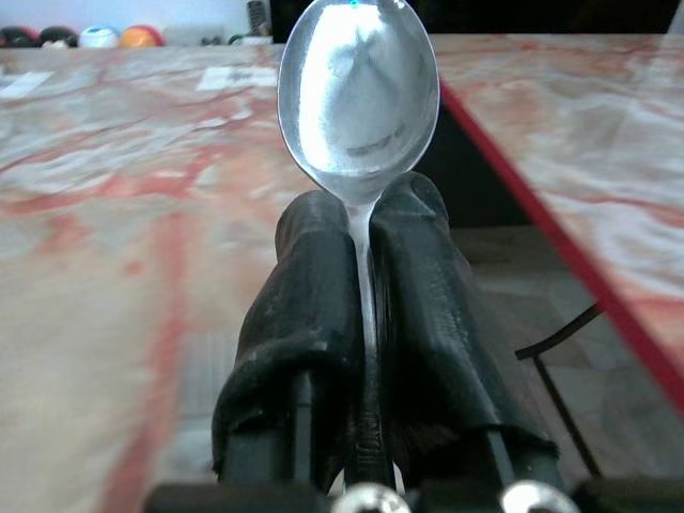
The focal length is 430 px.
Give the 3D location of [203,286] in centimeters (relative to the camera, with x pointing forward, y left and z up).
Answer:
(24.1, 7.4, -2.0)

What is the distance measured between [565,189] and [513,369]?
287mm

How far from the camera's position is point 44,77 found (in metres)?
0.601

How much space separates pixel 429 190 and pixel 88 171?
13.84 inches

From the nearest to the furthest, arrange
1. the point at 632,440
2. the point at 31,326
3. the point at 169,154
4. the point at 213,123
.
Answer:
1. the point at 31,326
2. the point at 169,154
3. the point at 213,123
4. the point at 632,440

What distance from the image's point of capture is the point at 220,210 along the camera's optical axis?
1.009 feet

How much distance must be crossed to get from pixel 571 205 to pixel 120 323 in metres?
0.287

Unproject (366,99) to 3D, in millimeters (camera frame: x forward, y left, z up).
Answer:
(109, -7, 37)

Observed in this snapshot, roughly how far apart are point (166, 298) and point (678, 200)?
341mm

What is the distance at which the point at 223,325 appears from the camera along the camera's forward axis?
21.7cm

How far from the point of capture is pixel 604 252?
0.830 ft

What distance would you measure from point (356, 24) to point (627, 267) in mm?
217

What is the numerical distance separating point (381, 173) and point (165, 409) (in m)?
0.138

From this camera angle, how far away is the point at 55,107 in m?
0.493

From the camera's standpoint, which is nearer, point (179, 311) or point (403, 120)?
point (403, 120)

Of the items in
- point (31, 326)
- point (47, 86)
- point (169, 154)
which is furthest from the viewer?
point (47, 86)

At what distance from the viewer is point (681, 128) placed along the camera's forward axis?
41.2 cm

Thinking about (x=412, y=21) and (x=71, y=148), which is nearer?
(x=412, y=21)

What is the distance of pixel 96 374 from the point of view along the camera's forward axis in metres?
0.193

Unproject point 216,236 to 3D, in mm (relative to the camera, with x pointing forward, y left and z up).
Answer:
(280, 78, 9)

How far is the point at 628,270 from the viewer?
240 millimetres

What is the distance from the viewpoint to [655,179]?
12.87 inches

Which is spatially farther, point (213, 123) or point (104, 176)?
point (213, 123)
